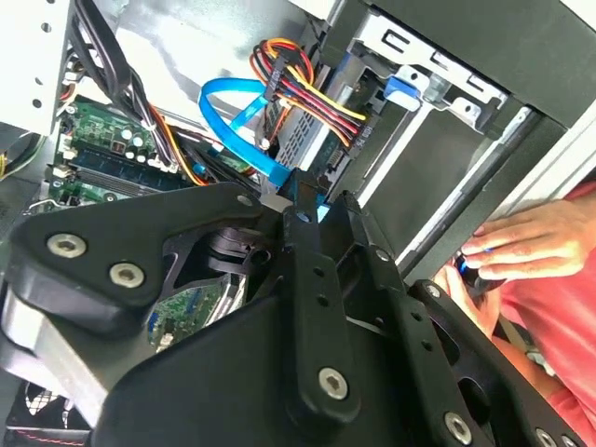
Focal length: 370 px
<question>Of the surface at <577, 60> and the surface at <272, 141>, which sits deeper in the scene?</question>
<answer>surface at <272, 141></answer>
<question>What's the depth of the surface at <209, 113> in this frame in centimeters? A rough figure will do. Digits only.</question>
<answer>17</answer>
<question>Need depth of the surface at <369, 291> from the camera. (in centimeters) A rough figure will do. Digits only.</question>
<answer>11</answer>
<question>How far does the surface at <171, 169> lie from the point of view of this shot in centimeters? A rough figure will do. Digits only.</question>
<answer>31</answer>
<question>Not the pixel distance, the real one: how far is the surface at <369, 291> from the surface at <577, 60> in centimeters? A rough figure will do. Digits only.</question>
<answer>15</answer>
<question>What is the Euclidean distance between the surface at <522, 44> and the surface at <272, 141> in centimeters? A rough figure will do. Digits only.</question>
<answer>16</answer>
<question>I want to know how far the surface at <522, 44> is from the camera. (in centimeters) A rough figure will do. Digits only.</question>
<answer>15</answer>
<question>Distance of the surface at <182, 64> from the lens in centimeters? A rough figure will do. Digits only.</question>
<answer>30</answer>
